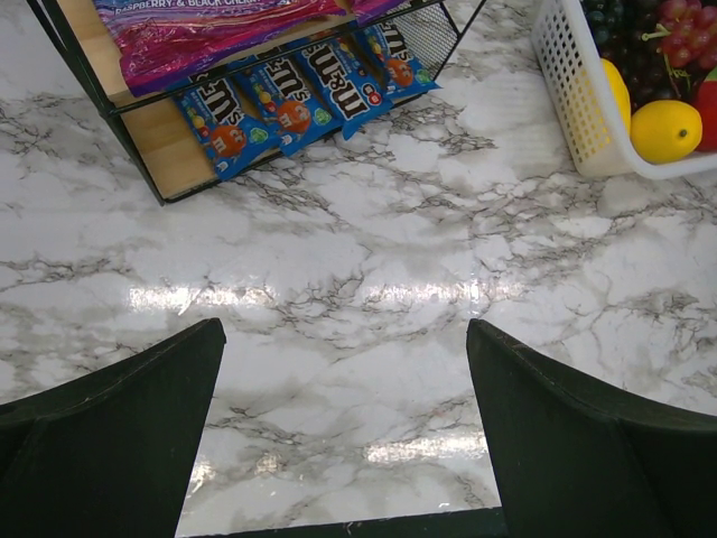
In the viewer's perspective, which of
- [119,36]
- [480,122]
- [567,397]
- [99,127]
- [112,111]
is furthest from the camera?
[480,122]

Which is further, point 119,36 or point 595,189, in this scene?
point 595,189

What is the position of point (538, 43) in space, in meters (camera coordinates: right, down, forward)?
(0.207, -0.270, 0.508)

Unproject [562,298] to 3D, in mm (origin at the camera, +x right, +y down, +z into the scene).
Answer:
(221, 27, 479)

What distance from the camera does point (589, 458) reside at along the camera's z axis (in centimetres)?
7.2

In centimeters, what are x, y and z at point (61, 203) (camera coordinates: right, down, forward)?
(-26.4, -6.2, 38.2)

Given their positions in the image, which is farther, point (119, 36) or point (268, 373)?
point (268, 373)

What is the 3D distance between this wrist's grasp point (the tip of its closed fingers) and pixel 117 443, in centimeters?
7.7

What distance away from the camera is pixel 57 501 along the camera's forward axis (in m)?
0.070

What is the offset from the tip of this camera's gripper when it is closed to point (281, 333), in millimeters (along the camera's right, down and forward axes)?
(-67, 36, 257)

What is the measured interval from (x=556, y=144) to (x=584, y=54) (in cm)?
11.6

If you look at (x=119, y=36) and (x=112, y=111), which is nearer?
(x=119, y=36)

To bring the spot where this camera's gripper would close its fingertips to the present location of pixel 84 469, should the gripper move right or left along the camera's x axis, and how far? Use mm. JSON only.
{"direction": "left", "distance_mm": 42}

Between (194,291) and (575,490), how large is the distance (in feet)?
1.217

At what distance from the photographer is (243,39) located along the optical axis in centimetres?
24.9

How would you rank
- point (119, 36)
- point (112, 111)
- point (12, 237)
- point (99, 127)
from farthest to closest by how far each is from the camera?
1. point (99, 127)
2. point (12, 237)
3. point (112, 111)
4. point (119, 36)

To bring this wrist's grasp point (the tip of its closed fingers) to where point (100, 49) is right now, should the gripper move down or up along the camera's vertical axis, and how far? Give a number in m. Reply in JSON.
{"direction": "up", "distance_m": 0.145}

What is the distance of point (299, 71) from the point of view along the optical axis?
0.421 m

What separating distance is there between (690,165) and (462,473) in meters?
0.367

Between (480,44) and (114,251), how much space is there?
451 mm

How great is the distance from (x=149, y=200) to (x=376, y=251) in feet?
0.715

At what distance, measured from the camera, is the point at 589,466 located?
0.072 meters

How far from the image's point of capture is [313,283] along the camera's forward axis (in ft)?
1.380

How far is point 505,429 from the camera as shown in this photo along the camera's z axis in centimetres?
11.2

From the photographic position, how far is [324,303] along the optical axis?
0.420 m

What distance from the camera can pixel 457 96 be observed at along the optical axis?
0.489 metres

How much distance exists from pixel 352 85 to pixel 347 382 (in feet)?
0.936
